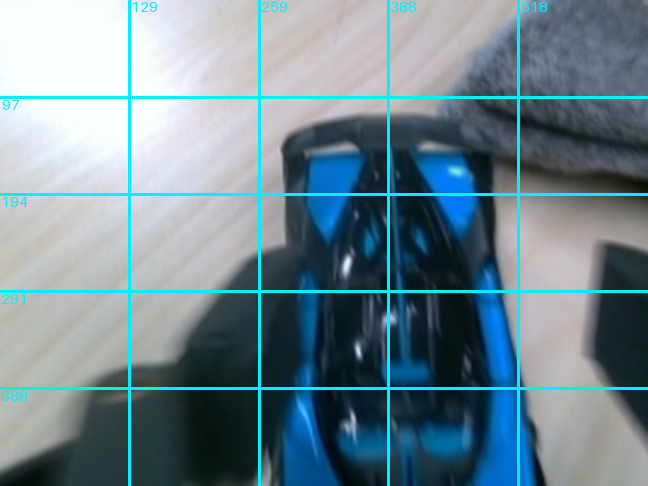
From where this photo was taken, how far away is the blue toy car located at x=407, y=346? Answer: 13.3 centimeters
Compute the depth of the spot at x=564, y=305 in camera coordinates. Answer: 16.8 centimeters
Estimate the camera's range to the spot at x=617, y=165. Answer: 17.8 centimeters
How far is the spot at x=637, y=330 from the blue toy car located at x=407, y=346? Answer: 6.6 centimeters
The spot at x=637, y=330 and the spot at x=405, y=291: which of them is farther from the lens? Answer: The spot at x=405, y=291
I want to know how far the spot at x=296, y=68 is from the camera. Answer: 23.9 centimeters
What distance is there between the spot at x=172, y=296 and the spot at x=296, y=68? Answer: 11.8 centimeters
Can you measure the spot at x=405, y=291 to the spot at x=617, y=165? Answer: 10.2 centimeters
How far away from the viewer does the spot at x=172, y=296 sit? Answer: 18.0 centimeters
